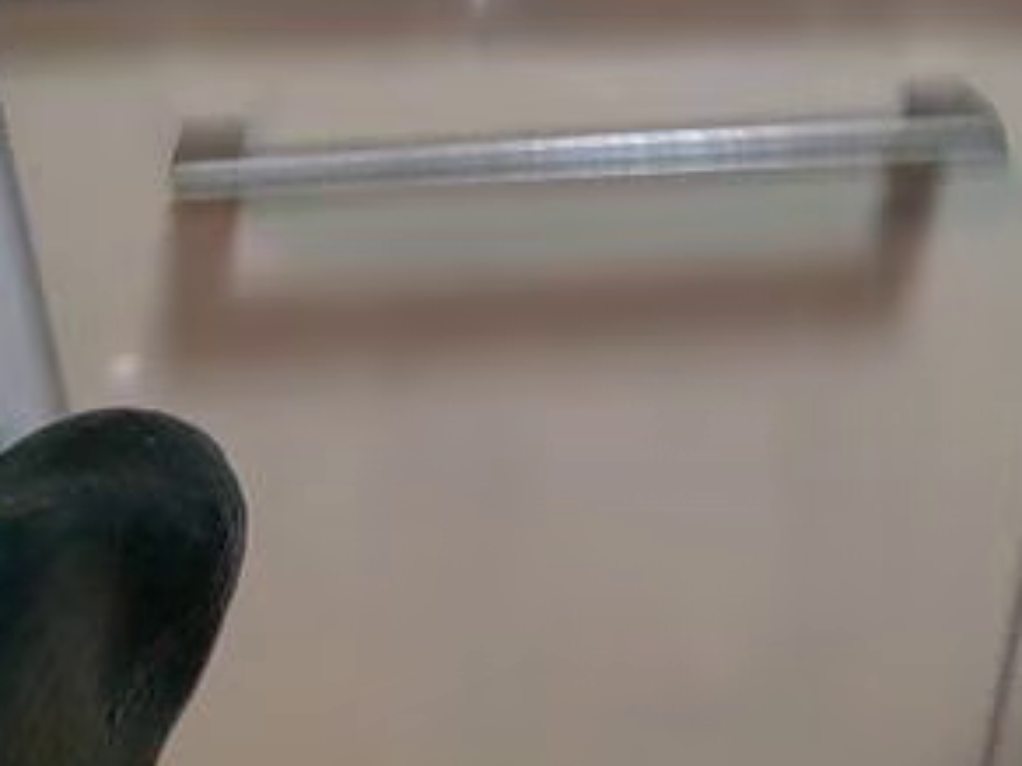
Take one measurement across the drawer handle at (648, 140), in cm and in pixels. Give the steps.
Actual size: about 18.0 cm
Edge pixels: (171, 164), (1000, 123)
Apparent size = sqrt((1000 - 171)^2 + (164 - 123)^2) = 830 px
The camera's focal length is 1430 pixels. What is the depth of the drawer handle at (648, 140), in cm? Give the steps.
Depth = focal length * actual size / apparent size = 1430 * 18.0 / 830 = 31.0 cm
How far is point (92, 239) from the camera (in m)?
0.300
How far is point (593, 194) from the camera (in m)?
0.312
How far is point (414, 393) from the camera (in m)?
0.333
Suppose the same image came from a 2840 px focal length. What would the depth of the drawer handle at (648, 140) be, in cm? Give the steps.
Depth = focal length * actual size / apparent size = 2840 * 18.0 / 830 = 61.6 cm
